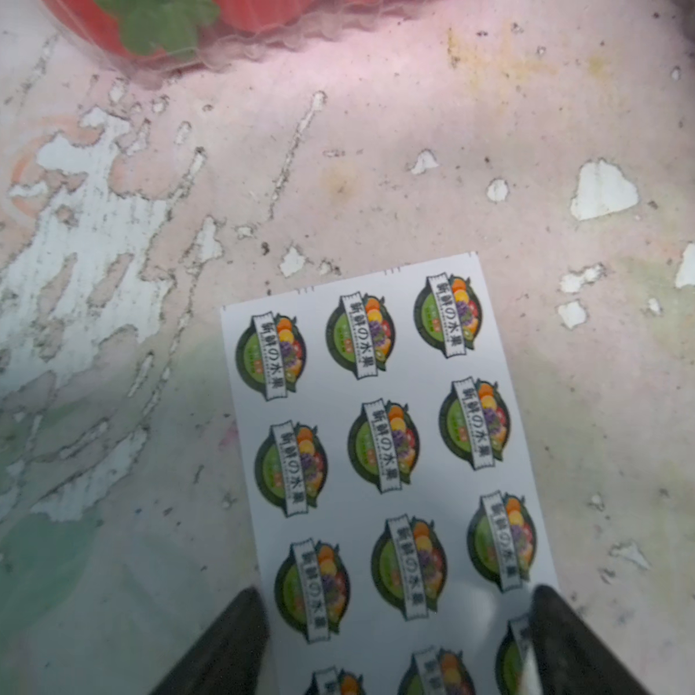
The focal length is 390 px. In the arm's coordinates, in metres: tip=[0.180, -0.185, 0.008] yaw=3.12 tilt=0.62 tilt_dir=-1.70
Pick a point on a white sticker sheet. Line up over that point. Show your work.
White sticker sheet: at (402, 546)
Going straight down, the gripper lands at: (395, 589)
Offset right in the picture: about 0.002 m
Offset up in the picture: about 0.009 m
Picture right, in the arm's axes = (cos(yaw), sin(yaw)) = (cos(3.12), sin(3.12)) = (-1.000, 0.022)
Picture up, in the arm's axes = (-sin(yaw), cos(yaw)) = (-0.022, -1.000)
Move = offset right * picture right + offset up * picture up = 0.002 * (-1.000, 0.022) + 0.009 * (-0.022, -1.000) = (-0.002, -0.009) m
Goal = tip + move = (0.180, -0.185) + (-0.002, -0.009) = (0.178, -0.194) m
Distance to move = sqrt((-0.002)^2 + (-0.009)^2) = 0.009 m
Lined up before the move (within 0.02 m)? 0.009 < 0.02, so yes
